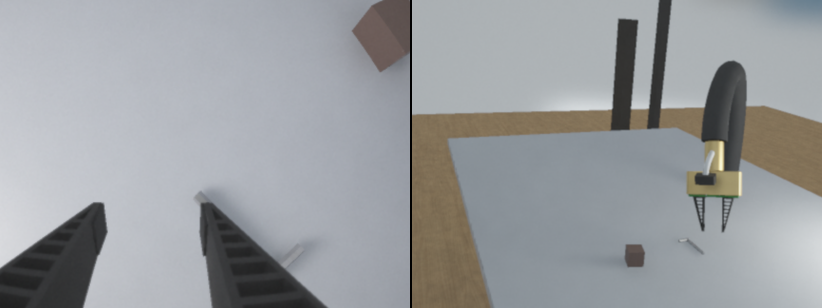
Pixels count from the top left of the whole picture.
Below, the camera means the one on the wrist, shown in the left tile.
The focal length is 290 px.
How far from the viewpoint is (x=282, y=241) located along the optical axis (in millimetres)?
189

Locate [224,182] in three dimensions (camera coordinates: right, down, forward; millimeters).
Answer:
(13, 19, 195)

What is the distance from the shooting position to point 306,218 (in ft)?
0.621

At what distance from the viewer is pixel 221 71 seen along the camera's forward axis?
0.202 metres

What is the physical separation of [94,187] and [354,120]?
19.7 centimetres

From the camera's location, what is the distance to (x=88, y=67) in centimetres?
20.9

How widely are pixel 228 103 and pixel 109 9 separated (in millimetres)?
129

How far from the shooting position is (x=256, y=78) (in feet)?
0.655

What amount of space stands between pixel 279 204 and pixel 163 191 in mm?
81

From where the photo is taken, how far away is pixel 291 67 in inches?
7.83

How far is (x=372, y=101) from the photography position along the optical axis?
7.59 inches

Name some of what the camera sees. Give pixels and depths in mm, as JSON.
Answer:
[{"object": "block", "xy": [391, 30], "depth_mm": 156}]

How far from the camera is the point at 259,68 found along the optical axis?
0.200 meters

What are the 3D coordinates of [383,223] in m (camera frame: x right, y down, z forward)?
(0.136, 0.050, 0.185)
